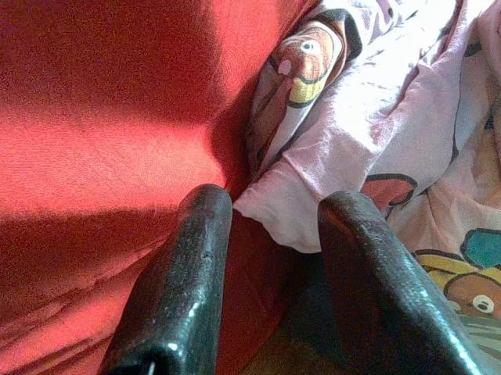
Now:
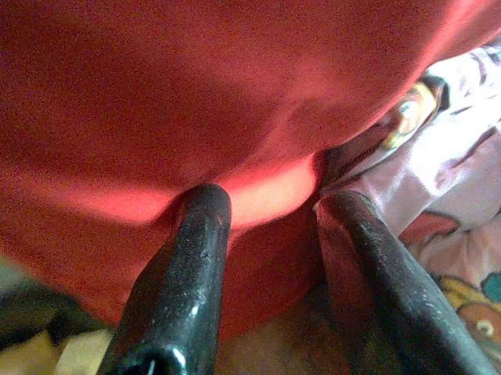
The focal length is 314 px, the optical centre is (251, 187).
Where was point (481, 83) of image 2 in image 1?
[386, 21]
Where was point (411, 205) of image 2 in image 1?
[351, 173]
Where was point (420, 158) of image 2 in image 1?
[345, 113]
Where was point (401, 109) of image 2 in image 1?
[300, 51]
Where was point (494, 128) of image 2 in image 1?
[418, 66]
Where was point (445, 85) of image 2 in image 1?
[347, 17]
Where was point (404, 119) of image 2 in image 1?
[307, 62]
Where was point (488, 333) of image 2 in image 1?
[488, 309]
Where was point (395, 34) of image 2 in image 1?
out of view
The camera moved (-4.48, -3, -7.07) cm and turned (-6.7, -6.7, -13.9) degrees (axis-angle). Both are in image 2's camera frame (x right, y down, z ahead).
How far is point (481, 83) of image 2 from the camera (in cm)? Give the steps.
In image 1: (386, 21)
Lens distortion: small
With the camera's turn undone = (386, 21) rotated by (6.7, 6.7, 13.9) degrees = (490, 6)
Shift in y = 6 - 83 = -77 px
Pixels from centre = 6 - 187 = -181 px
Depth = (focal length * move down - pixels from centre * move ahead) / shift = (314 * (-3) - (-181) * (-7.07)) / (-77) = (-942 - 1279.67) / (-77) = -2221.67 / (-77) = 28.9 cm
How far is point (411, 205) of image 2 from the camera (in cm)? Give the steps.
In image 1: (351, 173)
Lens distortion: small
With the camera's turn undone = (351, 173) rotated by (6.7, 6.7, 13.9) degrees = (399, 165)
Shift in y = 165 - 205 = -40 px
Pixels from centre = 165 - 187 = -22 px
Depth = (focal length * move down - pixels from centre * move ahead) / shift = (314 * (-3) - (-22) * (-7.07)) / (-40) = (-942 - 155.54) / (-40) = -1097.54 / (-40) = 27.4 cm
